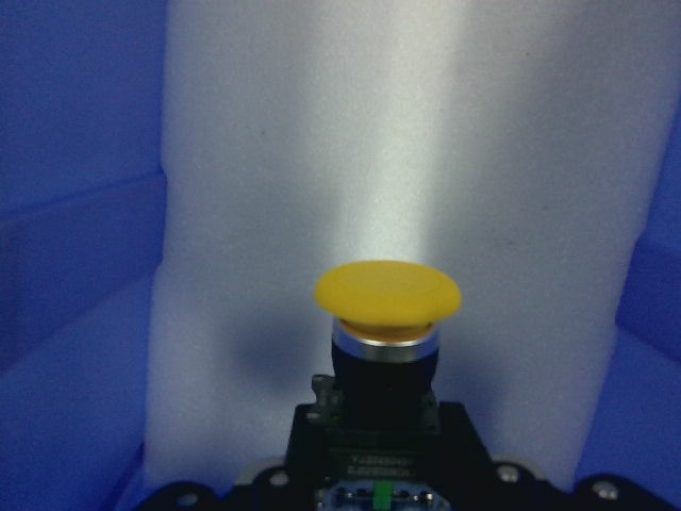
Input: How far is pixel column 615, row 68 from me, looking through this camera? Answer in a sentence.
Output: The distance between the lens and pixel column 615, row 68 is 0.168 metres.
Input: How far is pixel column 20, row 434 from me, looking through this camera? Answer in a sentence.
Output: The distance between the lens and pixel column 20, row 434 is 0.115 metres.
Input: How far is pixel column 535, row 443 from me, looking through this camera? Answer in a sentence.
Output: The distance between the lens and pixel column 535, row 443 is 0.201 metres.
